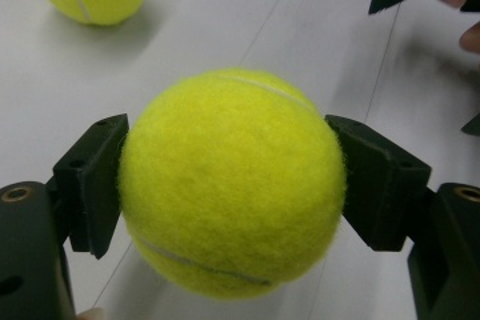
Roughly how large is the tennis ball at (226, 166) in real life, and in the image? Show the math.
Physical span ≈ 6.7 cm
Endpoints: (196, 76), (268, 291)
Apparent span = √((268 - 196)² + (291 - 76)²) = 227 px
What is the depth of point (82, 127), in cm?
15.8
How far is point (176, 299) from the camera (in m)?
0.131
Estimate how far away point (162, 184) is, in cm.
7.8
